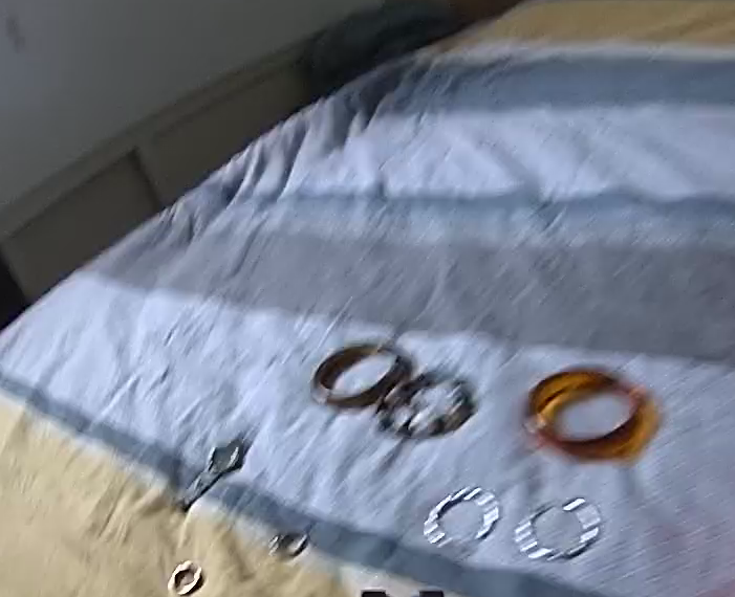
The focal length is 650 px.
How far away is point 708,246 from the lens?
1.620ft

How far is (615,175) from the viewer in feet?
2.189

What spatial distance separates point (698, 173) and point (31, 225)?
138.9cm

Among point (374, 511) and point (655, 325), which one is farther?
point (655, 325)

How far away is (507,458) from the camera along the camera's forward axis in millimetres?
370

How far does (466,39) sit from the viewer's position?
1482 mm

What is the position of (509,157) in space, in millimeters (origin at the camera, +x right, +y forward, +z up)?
(175, 796, 184)

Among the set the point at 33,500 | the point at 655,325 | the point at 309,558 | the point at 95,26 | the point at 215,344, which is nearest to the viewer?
the point at 309,558

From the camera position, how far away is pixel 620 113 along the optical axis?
33.51 inches

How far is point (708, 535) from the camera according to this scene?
0.279 metres

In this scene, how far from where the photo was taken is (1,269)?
4.438ft

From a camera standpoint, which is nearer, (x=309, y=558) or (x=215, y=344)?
(x=309, y=558)

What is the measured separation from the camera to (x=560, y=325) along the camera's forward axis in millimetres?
467

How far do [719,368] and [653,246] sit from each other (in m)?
0.172

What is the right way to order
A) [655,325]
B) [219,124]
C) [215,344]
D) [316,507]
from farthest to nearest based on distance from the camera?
1. [219,124]
2. [215,344]
3. [655,325]
4. [316,507]

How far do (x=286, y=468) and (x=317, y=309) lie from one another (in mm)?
205

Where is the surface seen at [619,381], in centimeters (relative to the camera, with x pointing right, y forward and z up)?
(16.3, 39.4, -5.0)

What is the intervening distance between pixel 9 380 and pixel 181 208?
0.385m

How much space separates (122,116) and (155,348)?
1156mm

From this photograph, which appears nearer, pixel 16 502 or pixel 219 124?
pixel 16 502

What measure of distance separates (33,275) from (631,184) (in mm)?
1339

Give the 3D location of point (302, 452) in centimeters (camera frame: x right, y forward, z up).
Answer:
(-4.6, 43.5, -10.6)

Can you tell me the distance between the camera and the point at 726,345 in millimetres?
388
